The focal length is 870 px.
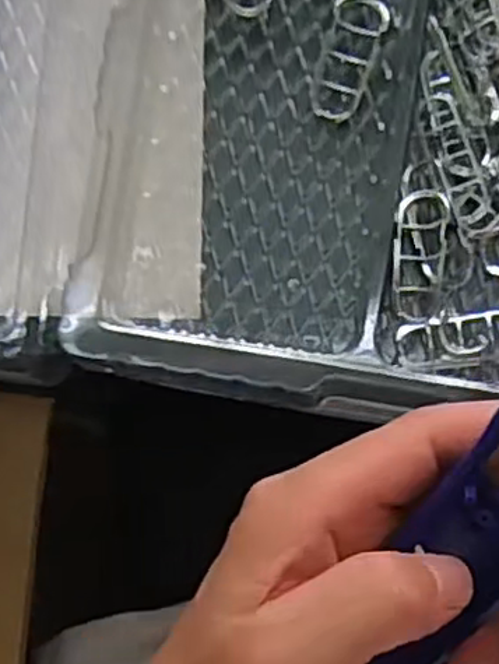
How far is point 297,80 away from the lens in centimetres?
37.7

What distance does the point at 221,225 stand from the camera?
37.0 centimetres

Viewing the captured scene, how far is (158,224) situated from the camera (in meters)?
0.369

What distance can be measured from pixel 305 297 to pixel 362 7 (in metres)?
0.122

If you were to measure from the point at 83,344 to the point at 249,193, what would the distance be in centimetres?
9.7

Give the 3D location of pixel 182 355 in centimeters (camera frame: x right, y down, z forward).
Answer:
(-2.4, 1.0, 33.5)

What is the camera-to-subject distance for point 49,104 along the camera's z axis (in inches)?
14.54

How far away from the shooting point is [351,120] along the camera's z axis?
37.1 cm

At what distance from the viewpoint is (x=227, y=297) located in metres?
0.364

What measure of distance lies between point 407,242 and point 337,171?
0.042m

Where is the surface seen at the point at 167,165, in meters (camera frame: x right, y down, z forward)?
(-0.032, -0.067, 0.373)

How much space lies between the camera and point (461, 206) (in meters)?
0.359

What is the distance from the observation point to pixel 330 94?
37.0cm

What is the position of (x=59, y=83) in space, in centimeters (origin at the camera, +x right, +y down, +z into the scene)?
(-7.3, -9.6, 36.9)

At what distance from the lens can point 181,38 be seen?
379mm

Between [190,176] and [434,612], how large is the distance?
223 mm
